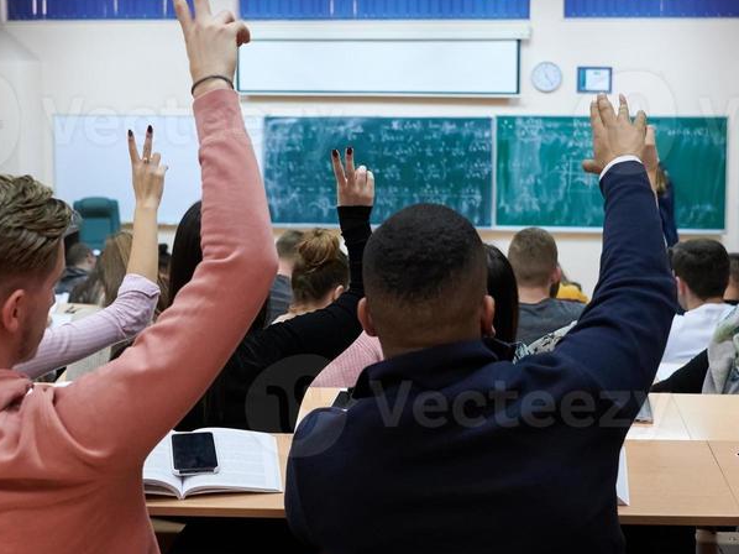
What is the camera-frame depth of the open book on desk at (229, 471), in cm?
181.7
